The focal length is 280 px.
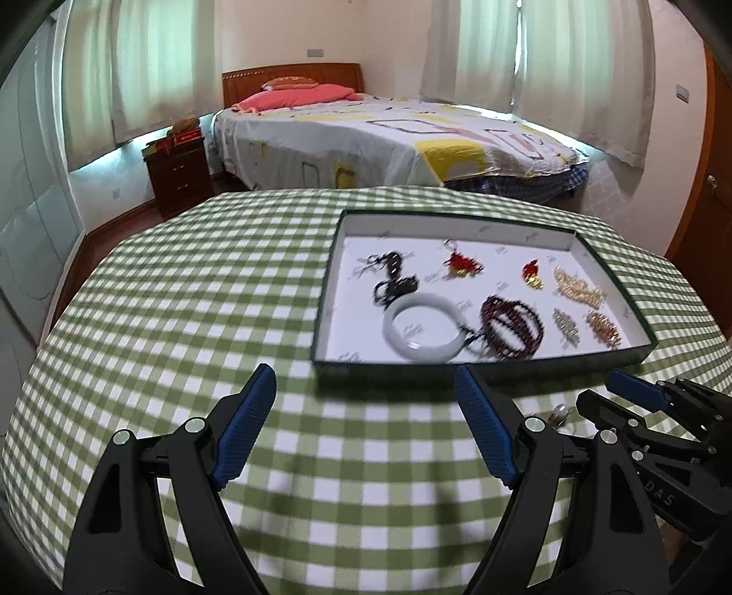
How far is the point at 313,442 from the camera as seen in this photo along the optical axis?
16.0cm

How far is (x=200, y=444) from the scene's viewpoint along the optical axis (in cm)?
6.4

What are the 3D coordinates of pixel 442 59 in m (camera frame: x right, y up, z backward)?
(0.552, 1.712, -1.460)

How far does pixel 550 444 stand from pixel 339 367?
0.419 feet

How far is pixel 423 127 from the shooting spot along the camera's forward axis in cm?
66.6

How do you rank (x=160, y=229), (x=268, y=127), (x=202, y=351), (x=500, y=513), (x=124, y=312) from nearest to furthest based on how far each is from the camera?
(x=500, y=513), (x=202, y=351), (x=124, y=312), (x=160, y=229), (x=268, y=127)

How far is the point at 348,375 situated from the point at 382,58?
2.865m

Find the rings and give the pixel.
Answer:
[561,414]

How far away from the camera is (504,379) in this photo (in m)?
0.182

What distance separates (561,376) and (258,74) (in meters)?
2.606

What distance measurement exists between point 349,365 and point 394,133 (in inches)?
22.24

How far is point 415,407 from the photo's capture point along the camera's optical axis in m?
0.180

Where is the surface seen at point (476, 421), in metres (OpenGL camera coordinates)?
(0.040, -0.046, -0.089)

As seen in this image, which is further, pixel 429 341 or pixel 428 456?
pixel 429 341

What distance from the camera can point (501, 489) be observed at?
0.131 metres

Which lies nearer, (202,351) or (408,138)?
(202,351)

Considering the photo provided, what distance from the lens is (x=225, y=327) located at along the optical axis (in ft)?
0.759

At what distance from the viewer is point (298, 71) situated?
1.846 meters
